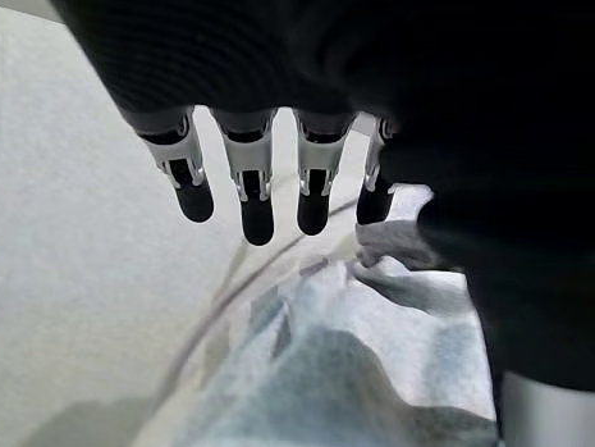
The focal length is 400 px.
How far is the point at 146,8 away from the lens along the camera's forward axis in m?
0.065

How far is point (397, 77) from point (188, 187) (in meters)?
0.109

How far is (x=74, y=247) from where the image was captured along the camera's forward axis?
24.4 cm

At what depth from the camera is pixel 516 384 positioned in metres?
0.076

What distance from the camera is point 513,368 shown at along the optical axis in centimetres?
7.4

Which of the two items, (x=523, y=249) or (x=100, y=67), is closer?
(x=523, y=249)

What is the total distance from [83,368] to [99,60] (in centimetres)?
19.9

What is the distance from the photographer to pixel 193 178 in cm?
15.0

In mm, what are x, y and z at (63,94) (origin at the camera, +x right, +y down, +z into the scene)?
(-157, -86, 277)

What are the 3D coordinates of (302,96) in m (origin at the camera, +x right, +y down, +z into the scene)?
(0.001, -0.025, 0.083)

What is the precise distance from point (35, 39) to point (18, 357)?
0.699 ft

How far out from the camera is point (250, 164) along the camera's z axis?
152 mm

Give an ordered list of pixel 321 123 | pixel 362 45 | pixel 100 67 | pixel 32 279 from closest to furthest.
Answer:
pixel 362 45
pixel 100 67
pixel 321 123
pixel 32 279

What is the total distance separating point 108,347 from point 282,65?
0.212m

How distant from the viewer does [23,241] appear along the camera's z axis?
0.236 meters

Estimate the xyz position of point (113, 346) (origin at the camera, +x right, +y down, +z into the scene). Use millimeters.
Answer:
(-110, 73, 227)

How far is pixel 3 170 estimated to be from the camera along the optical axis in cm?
24.8

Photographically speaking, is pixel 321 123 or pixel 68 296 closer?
pixel 321 123

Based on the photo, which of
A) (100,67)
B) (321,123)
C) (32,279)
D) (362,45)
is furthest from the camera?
(32,279)

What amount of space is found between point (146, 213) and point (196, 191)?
0.408ft

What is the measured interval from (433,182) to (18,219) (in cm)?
25.9

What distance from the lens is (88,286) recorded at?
237 mm

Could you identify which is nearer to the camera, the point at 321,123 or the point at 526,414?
the point at 526,414
